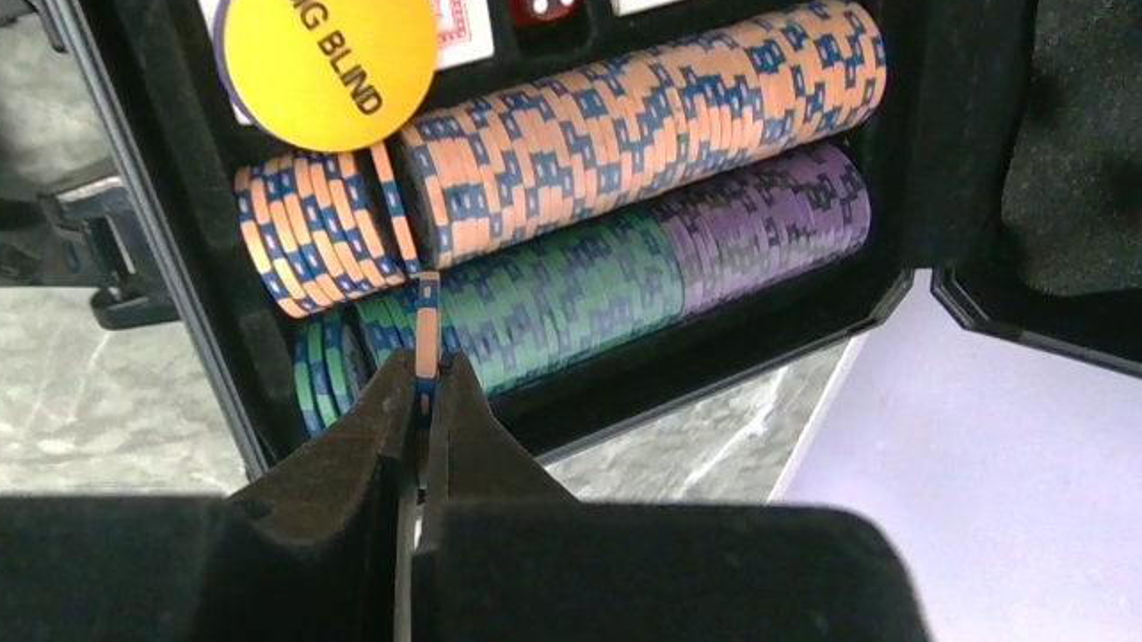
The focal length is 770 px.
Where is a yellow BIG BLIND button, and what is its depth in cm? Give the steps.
Pixel: (326, 34)
Edges: (216, 40), (436, 40)
Size in pixels = 436 - 216 = 220 px
Physical size ≈ 4.9 cm
Depth = focal length · physical size / size in pixels = 770 · 4.9 / 220 = 17.2 cm
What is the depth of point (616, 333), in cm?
22.1
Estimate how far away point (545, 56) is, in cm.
20.1
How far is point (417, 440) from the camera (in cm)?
10.5
